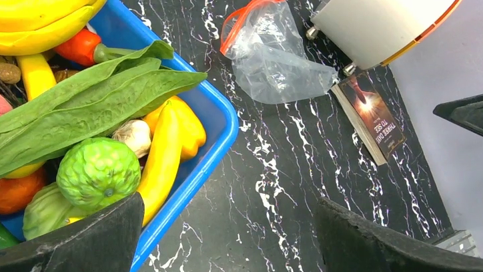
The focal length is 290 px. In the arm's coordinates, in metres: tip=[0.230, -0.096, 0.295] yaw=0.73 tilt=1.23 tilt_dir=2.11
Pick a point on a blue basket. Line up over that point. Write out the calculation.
Blue basket: pixel (123, 31)
Where the gripper would land: (153, 225)
Offset right in the picture ≈ -0.053 m
Offset up in the picture ≈ 0.229 m
Picture right, in the arm's axes = (cos(yaw), sin(yaw)) = (cos(0.73), sin(0.73)) = (0.745, 0.667)
Picture up, in the arm's axes = (-sin(yaw), cos(yaw)) = (-0.667, 0.745)
Move = offset right × picture right + offset up × picture up = -0.053 × (0.745, 0.667) + 0.229 × (-0.667, 0.745) = (-0.192, 0.135) m
Target = tip + move = (0.230, -0.096) + (-0.192, 0.135) = (0.038, 0.039) m
Distance to move = √((-0.192)² + 0.135²) = 0.235 m
Lined up to begin with (within 0.02 m)? 0.235 ≥ 0.02, so no
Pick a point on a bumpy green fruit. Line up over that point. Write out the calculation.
Bumpy green fruit: pixel (97, 178)
Where the gripper would land: (153, 225)
Offset right in the picture ≈ -0.058 m
Offset up in the picture ≈ 0.036 m
Picture right, in the arm's axes = (cos(yaw), sin(yaw)) = (cos(0.73), sin(0.73)) = (0.745, 0.667)
Picture up, in the arm's axes = (-sin(yaw), cos(yaw)) = (-0.667, 0.745)
Move = offset right × picture right + offset up × picture up = -0.058 × (0.745, 0.667) + 0.036 × (-0.667, 0.745) = (-0.067, -0.012) m
Target = tip + move = (0.230, -0.096) + (-0.067, -0.012) = (0.163, -0.108) m
Distance to move = √((-0.067)² + (-0.012)²) = 0.068 m
Lined up to begin with (within 0.02 m)? 0.068 ≥ 0.02, so no
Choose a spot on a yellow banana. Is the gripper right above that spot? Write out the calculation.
Yellow banana: pixel (5, 16)
Where the gripper would land: (153, 225)
Offset right in the picture ≈ -0.150 m
Offset up in the picture ≈ 0.169 m
Picture right, in the arm's axes = (cos(yaw), sin(yaw)) = (cos(0.73), sin(0.73)) = (0.745, 0.667)
Picture up, in the arm's axes = (-sin(yaw), cos(yaw)) = (-0.667, 0.745)
Move = offset right × picture right + offset up × picture up = -0.150 × (0.745, 0.667) + 0.169 × (-0.667, 0.745) = (-0.224, 0.026) m
Target = tip + move = (0.230, -0.096) + (-0.224, 0.026) = (0.006, -0.070) m
Distance to move = √((-0.224)² + 0.026²) = 0.226 m
Lined up (within 0.02 m)? 0.226 ≥ 0.02, so no
